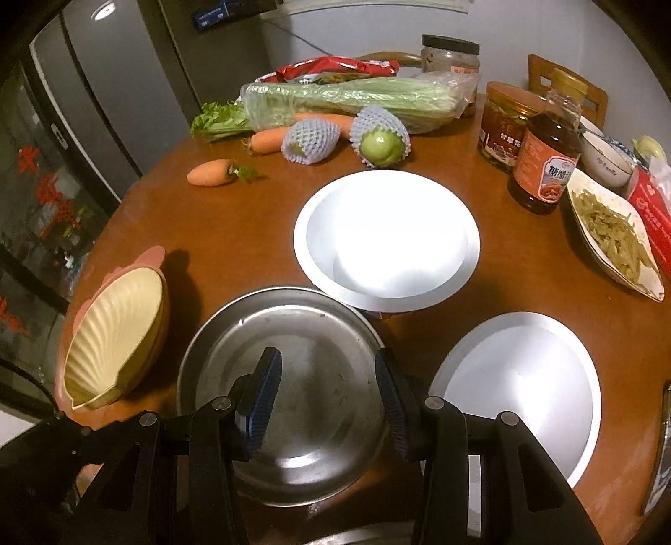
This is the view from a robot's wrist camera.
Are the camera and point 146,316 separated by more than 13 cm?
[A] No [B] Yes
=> [B]
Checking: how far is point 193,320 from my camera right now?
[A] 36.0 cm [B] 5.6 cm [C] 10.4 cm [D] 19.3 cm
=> [D]
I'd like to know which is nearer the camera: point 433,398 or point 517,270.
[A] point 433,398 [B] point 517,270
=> [A]
